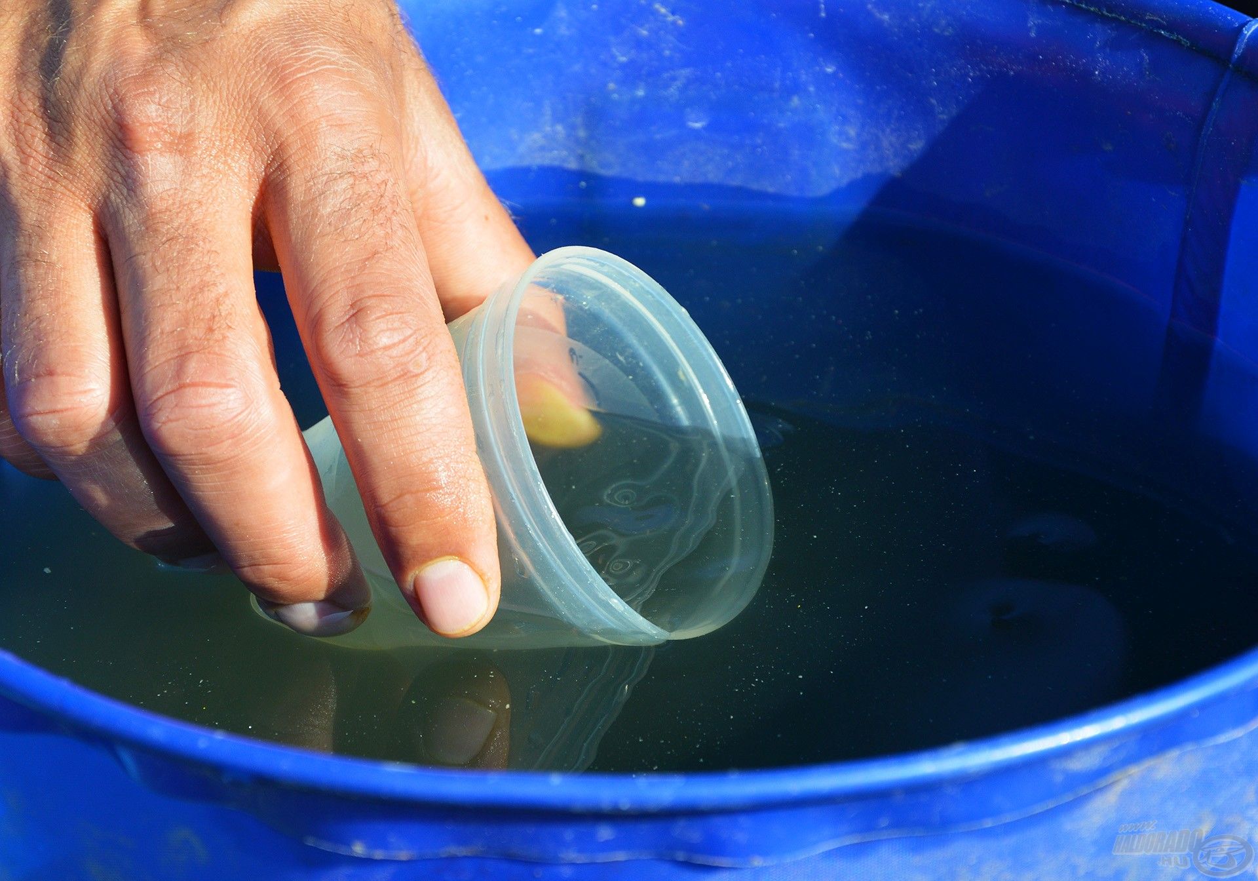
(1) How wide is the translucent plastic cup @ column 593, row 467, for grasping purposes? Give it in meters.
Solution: 0.075 m
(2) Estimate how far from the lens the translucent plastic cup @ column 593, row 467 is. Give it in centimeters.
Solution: 28.8 cm
